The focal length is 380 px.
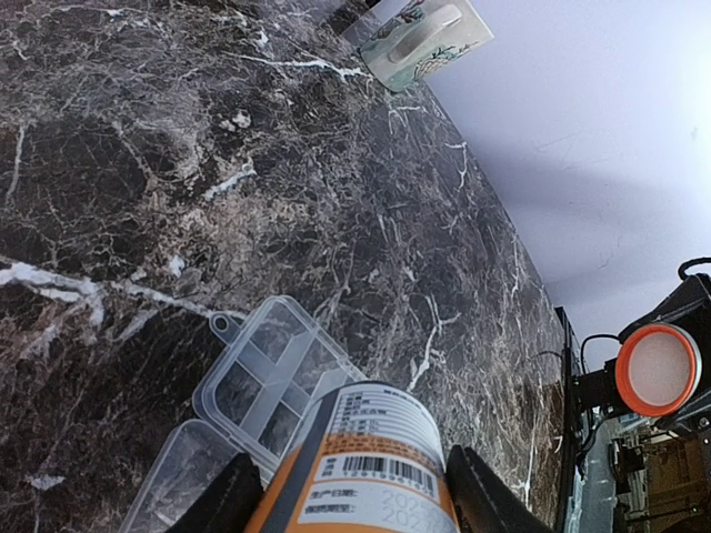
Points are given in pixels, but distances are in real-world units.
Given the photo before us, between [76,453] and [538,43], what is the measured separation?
0.730 meters

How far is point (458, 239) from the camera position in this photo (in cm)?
39.2

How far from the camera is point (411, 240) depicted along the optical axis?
12.33 inches

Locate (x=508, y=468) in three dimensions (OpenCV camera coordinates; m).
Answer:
(0.153, 0.189, 0.304)

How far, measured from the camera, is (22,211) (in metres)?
0.106

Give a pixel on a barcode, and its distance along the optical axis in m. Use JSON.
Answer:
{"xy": [383, 466], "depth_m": 0.076}

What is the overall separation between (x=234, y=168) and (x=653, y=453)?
15.479ft

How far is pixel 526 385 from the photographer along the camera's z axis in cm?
40.1

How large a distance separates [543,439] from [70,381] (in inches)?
18.94

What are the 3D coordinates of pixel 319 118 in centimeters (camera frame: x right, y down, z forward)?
(-2.0, -11.5, 27.8)

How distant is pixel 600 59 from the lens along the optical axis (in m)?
0.469

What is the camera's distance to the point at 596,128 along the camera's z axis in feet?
1.733

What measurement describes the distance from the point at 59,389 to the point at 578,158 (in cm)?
72.8

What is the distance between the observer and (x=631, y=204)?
554mm

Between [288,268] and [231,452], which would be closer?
[231,452]

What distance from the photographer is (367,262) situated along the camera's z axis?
10.02 inches

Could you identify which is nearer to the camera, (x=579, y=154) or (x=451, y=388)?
(x=451, y=388)

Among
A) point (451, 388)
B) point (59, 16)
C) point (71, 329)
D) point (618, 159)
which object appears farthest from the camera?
point (618, 159)
